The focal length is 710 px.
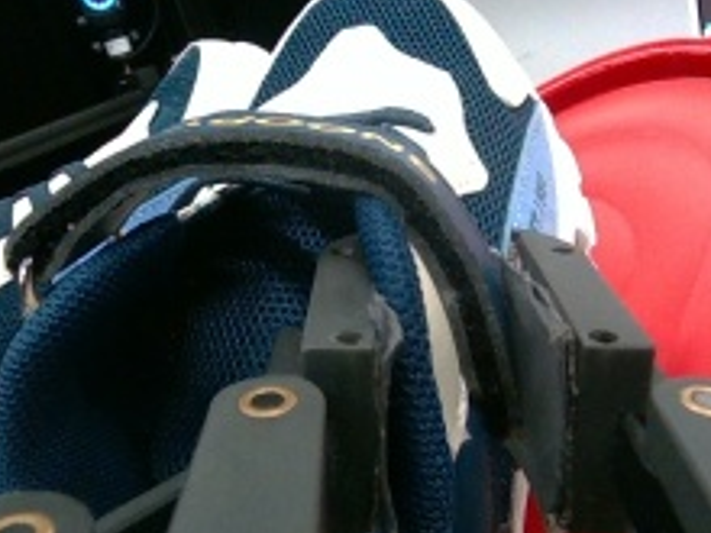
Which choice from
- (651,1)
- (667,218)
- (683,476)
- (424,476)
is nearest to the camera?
(683,476)

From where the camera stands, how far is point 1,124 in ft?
3.813

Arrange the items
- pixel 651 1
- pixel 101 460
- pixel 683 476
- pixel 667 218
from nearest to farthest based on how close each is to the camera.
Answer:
1. pixel 683 476
2. pixel 101 460
3. pixel 667 218
4. pixel 651 1

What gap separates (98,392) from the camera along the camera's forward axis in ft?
0.373

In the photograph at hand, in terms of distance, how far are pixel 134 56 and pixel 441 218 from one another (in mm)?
1373

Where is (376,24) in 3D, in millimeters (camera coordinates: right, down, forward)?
(5, -59, 168)

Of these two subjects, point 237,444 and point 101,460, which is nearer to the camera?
point 237,444

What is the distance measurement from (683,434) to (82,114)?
51.30 inches

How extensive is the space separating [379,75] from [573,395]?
0.103 meters

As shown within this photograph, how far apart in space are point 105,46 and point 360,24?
1260 millimetres

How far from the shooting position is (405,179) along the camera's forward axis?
92mm

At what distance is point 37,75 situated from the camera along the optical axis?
1.206 m

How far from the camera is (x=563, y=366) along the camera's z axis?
7.6 centimetres

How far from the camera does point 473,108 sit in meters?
0.152

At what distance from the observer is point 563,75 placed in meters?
0.264

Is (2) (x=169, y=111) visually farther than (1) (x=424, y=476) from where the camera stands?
Yes

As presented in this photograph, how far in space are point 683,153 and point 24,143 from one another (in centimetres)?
113.5

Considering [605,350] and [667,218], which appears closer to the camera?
[605,350]

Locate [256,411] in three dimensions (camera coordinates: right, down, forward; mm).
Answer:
(-9, 14, 69)

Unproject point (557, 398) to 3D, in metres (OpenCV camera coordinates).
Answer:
(0.023, 0.015, 0.078)

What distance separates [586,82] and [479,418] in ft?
0.655

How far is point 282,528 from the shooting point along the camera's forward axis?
0.055 meters

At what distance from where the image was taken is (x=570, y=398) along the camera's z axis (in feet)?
0.247
